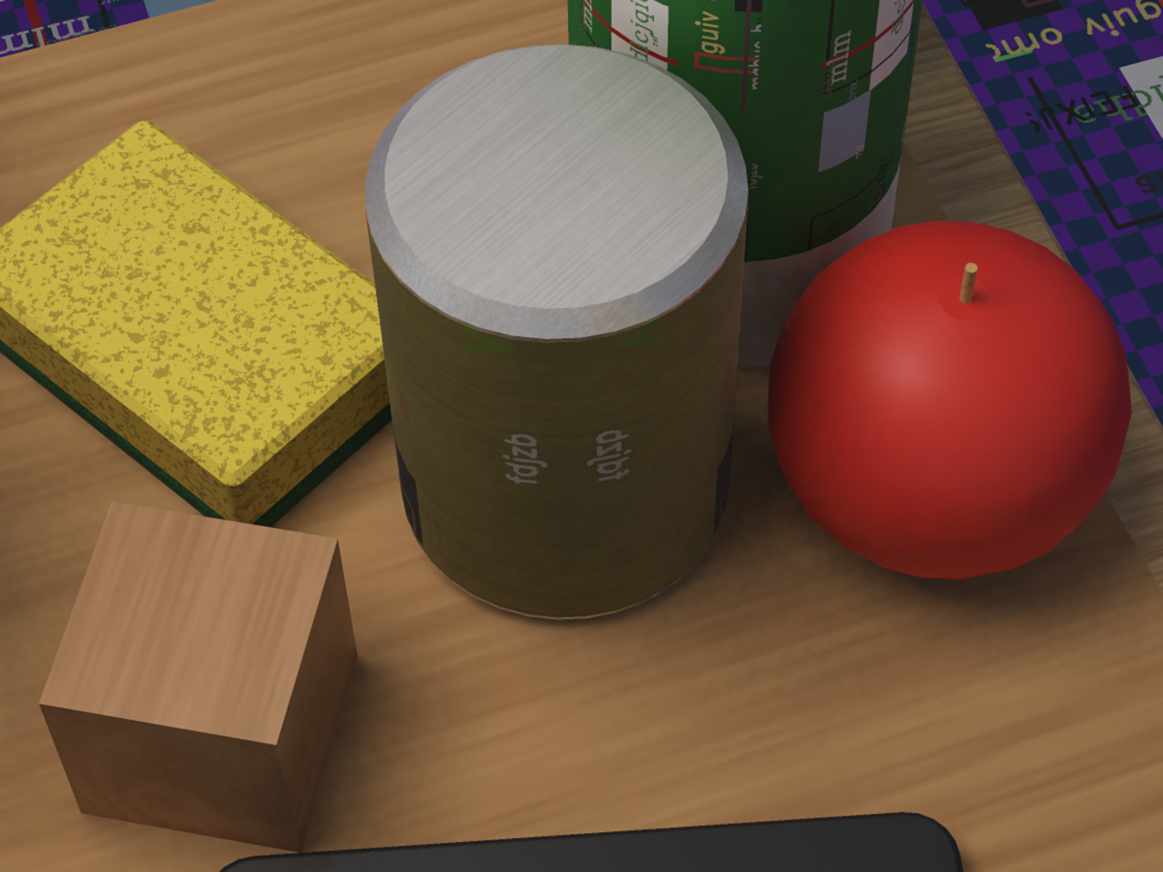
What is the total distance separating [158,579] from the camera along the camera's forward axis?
517 mm

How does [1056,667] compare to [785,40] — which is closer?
[785,40]

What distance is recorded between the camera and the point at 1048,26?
155.7 centimetres

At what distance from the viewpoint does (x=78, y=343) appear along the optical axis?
577 mm

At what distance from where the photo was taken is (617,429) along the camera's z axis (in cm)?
50.5

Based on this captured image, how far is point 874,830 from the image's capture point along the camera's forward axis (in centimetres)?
52.7

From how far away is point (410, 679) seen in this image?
21.96 inches

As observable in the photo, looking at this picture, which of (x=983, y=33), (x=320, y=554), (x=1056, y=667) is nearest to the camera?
(x=320, y=554)

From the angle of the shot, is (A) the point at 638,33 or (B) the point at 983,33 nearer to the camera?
(A) the point at 638,33

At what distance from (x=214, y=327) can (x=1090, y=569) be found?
7.98 inches

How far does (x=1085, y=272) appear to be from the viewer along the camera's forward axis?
1.45 m

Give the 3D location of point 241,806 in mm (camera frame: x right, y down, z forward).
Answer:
(-69, 75, 522)

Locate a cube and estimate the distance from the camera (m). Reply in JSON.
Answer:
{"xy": [203, 675], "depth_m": 0.504}

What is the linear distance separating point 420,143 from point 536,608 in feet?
0.37

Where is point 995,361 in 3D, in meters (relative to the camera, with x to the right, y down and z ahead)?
(0.083, -0.015, 0.519)

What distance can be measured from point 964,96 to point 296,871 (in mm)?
266

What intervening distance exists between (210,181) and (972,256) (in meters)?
0.18

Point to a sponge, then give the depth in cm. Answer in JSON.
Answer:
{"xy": [194, 327], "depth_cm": 57.9}

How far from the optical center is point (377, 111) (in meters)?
0.65
